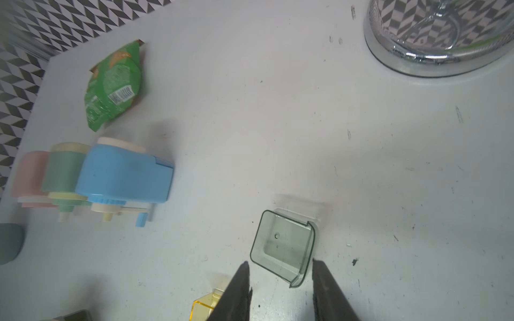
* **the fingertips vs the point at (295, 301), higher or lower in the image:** higher
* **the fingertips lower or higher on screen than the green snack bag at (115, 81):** lower
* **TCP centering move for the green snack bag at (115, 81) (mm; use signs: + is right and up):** (-269, 71)
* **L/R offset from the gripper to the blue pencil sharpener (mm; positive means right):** -172
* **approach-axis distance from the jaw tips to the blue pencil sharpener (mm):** 116
